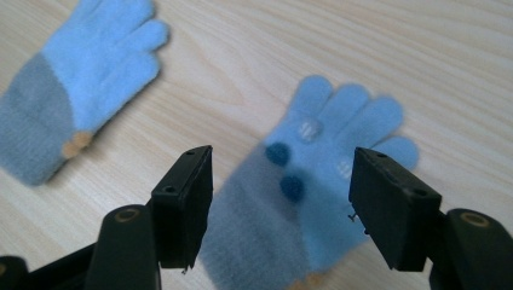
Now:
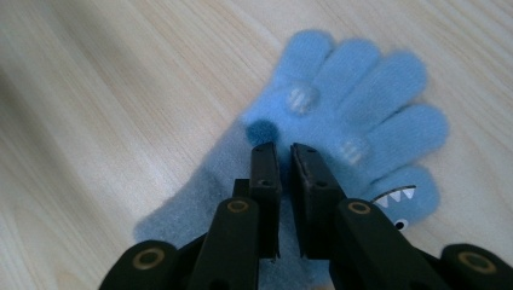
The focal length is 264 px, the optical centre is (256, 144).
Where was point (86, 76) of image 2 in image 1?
out of view
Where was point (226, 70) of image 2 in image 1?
[31, 32]
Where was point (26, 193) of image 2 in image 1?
out of view
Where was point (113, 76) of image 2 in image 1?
out of view
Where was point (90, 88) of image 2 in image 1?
out of view
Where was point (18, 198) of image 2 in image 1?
out of view
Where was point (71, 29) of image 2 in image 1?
out of view
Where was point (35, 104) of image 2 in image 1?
out of view
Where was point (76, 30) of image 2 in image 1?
out of view
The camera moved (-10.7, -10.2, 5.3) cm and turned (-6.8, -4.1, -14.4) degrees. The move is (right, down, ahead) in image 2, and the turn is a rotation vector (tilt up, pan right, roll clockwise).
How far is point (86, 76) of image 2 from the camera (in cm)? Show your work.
In image 1: out of view, so can't triangulate
Depth by eye ≈ 14.5 cm
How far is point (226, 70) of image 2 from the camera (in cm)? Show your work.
In image 1: (31, 32)
Lens distortion: small
With the camera's turn undone = (31, 32) rotated by (6.8, 4.1, 14.4) degrees = (86, -52)
Disparity in x = 86 - 226 = -140 px
Pixels from centre = 86 - 256 = -170 px
Depth = (focal length · move right - pixels from centre · move ahead) / disparity = (264 · (-10.7) - (-170) · 5.3) / (-140) = (-2824.8 - (-901)) / (-140) = -1923.8 / (-140) = 13.7 cm
